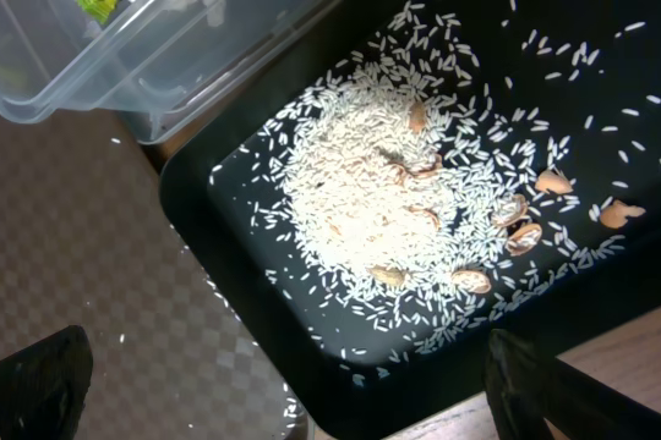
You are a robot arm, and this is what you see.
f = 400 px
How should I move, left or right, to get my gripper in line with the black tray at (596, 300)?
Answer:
Going by the photo, right.
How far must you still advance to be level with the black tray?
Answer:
I'd say 8.3cm.
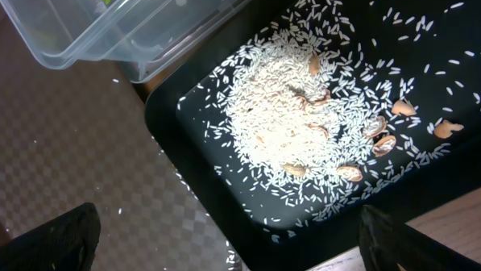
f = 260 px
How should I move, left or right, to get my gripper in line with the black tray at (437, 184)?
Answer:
Going by the photo, right.
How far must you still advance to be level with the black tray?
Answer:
I'd say 8.2cm.
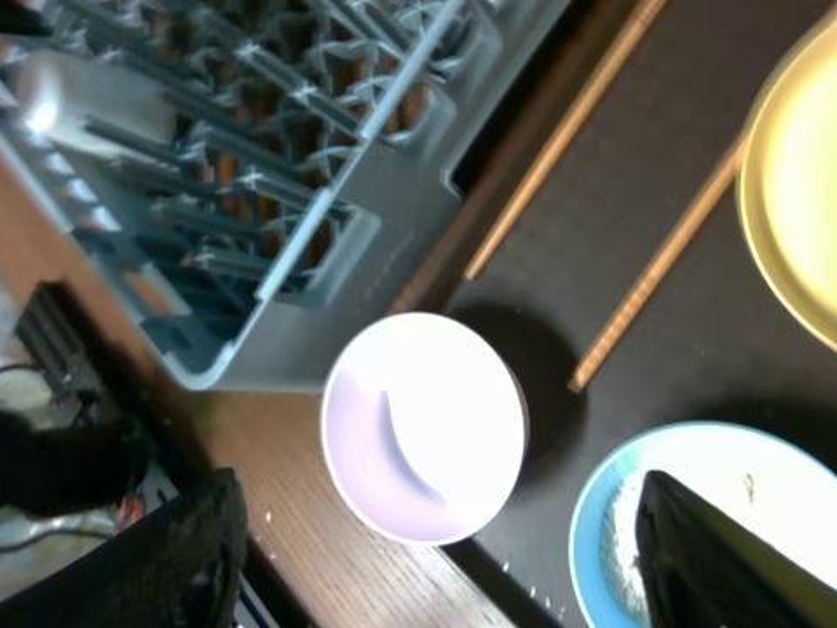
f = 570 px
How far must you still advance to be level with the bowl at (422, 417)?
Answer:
I'd say 20.9cm.
